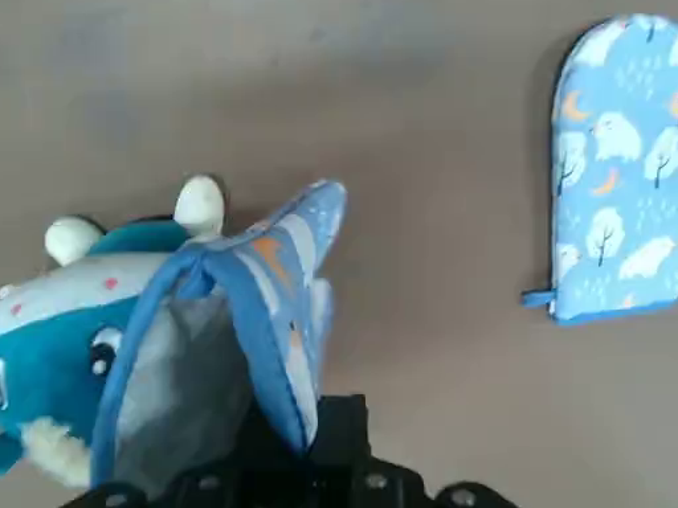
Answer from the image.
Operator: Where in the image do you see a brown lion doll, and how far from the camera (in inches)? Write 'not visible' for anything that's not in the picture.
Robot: not visible
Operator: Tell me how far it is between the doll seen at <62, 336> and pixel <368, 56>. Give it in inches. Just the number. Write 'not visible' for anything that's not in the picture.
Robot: 10.7
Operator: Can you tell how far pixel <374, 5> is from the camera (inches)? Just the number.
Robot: 14.1
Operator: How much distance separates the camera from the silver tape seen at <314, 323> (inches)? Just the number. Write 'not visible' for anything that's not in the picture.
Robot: not visible
